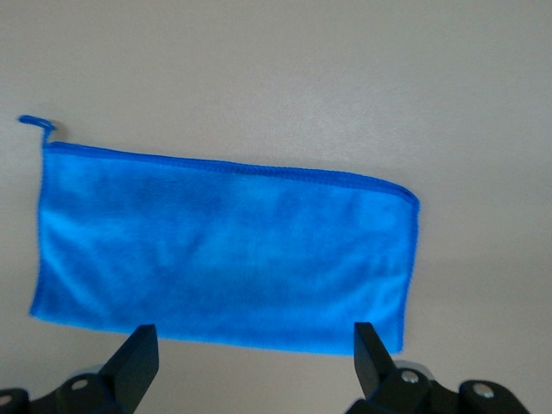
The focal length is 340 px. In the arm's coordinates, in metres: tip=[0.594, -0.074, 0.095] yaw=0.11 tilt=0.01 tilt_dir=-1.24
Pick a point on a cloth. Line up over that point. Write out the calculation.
Cloth: at (219, 252)
Spot straight below the gripper: (263, 265)
Gap right in the picture ≈ -0.036 m
Gap up in the picture ≈ 0.012 m
Picture right, in the arm's axes = (cos(yaw), sin(yaw)) = (cos(0.11), sin(0.11)) = (0.994, 0.110)
Picture up, in the arm's axes = (-sin(yaw), cos(yaw)) = (-0.110, 0.994)
Move = gap right * picture right + gap up * picture up = -0.036 * (0.994, 0.110) + 0.012 * (-0.110, 0.994) = (-0.037, 0.008) m
Target = tip + move = (0.594, -0.074) + (-0.037, 0.008) = (0.557, -0.066) m
Distance to move = sqrt((-0.037)^2 + 0.008^2) = 0.038 m
Lined up already (within 0.02 m)? 0.038 >= 0.02, so no
